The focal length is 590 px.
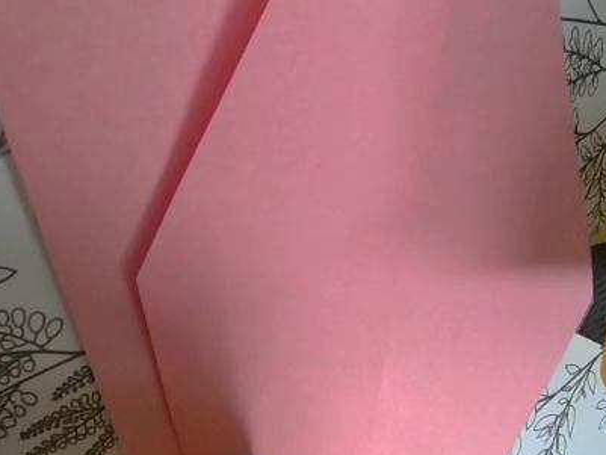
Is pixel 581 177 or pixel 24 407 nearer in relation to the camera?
pixel 24 407

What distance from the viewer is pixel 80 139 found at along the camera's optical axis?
0.227 ft

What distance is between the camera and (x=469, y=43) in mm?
100

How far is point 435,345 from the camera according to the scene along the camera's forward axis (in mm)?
107

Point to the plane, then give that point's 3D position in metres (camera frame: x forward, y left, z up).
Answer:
(387, 263), at (0.098, -0.014, -0.006)

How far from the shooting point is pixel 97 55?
6.9 centimetres

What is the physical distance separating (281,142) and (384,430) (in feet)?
0.180

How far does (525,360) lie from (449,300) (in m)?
0.028

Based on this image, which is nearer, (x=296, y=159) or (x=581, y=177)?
(x=296, y=159)

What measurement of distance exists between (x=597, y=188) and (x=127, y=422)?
0.344 ft

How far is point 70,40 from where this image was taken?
6.7 cm

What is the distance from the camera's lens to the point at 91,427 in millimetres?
76

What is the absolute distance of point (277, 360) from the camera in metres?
0.089

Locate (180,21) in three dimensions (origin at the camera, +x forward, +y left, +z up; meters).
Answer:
(0.073, 0.015, 0.025)

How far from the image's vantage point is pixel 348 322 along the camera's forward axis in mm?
95

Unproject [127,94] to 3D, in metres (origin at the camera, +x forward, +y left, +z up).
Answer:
(0.071, 0.021, 0.016)

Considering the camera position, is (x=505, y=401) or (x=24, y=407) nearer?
(x=24, y=407)
